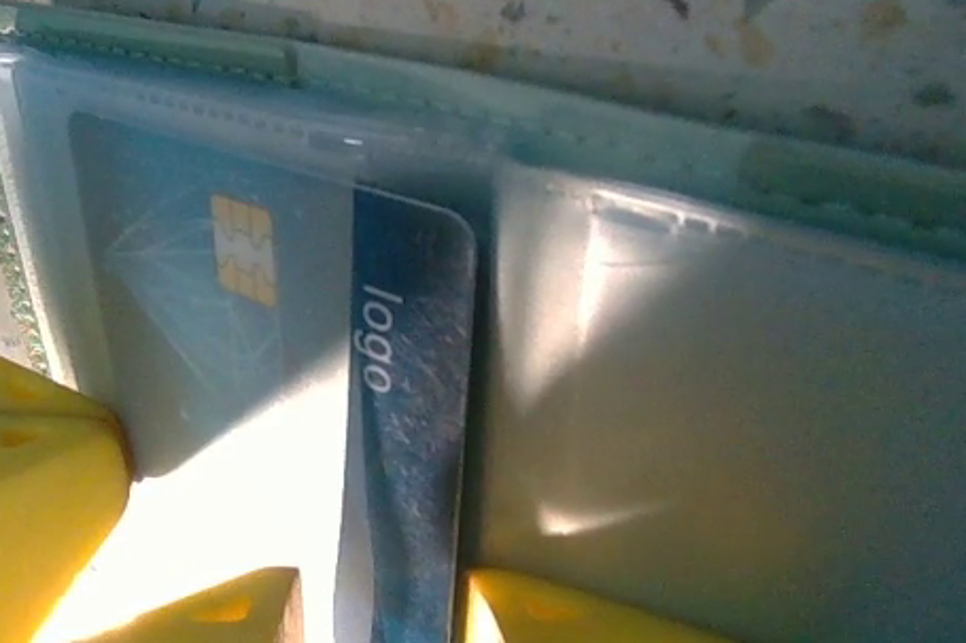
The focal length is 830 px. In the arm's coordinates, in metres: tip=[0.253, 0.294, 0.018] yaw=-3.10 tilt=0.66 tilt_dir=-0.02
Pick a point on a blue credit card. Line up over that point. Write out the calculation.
Blue credit card: pixel (410, 482)
Going straight down, the gripper lands at: (395, 599)
Offset right in the picture: about 0.002 m
Offset up in the picture: about 0.017 m
Picture right, in the arm's axes = (cos(yaw), sin(yaw)) = (cos(-3.10), sin(-3.10)) = (-0.999, -0.042)
Picture up, in the arm's axes = (-sin(yaw), cos(yaw)) = (0.042, -0.999)
Move = offset right * picture right + offset up * picture up = 0.002 * (-0.999, -0.042) + 0.017 * (0.042, -0.999) = (-0.001, -0.017) m
Target = tip + move = (0.253, 0.294) + (-0.001, -0.017) = (0.252, 0.277) m
Length of the move = sqrt((-0.001)^2 + (-0.017)^2) = 0.017 m
Lined up to begin with (within 0.02 m)? 0.017 < 0.02, so yes
